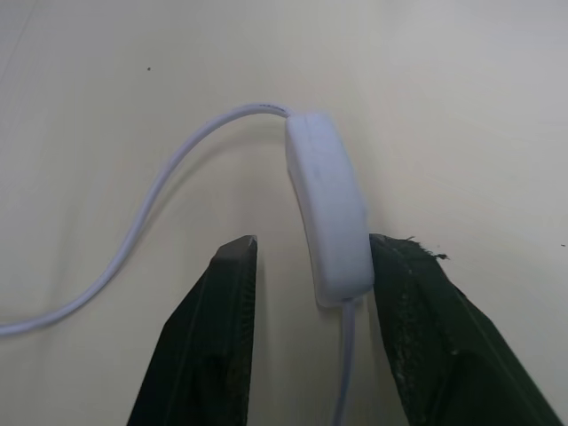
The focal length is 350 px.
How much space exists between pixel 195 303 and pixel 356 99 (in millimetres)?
104

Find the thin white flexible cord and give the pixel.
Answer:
[137, 227]

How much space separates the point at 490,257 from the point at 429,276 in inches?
1.52

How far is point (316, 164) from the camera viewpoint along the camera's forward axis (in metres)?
0.09

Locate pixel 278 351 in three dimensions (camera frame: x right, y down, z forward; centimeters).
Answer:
(-0.2, 4.0, 10.1)

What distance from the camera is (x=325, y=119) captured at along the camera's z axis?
100 mm

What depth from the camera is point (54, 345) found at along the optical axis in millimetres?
125

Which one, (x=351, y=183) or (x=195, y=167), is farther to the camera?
(x=195, y=167)

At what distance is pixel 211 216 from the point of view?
0.13 metres

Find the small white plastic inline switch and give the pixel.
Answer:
(327,217)

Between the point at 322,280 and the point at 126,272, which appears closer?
the point at 322,280

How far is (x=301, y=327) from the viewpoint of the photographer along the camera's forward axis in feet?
0.33

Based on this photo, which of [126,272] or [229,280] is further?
[126,272]

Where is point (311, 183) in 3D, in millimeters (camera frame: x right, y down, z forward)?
(7, -8, 93)

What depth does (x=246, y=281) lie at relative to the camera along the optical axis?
84 millimetres

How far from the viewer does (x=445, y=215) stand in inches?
4.16

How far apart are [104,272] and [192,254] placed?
3.8 centimetres

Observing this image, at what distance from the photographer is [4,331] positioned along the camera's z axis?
134mm

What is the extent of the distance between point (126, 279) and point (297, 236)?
0.220ft
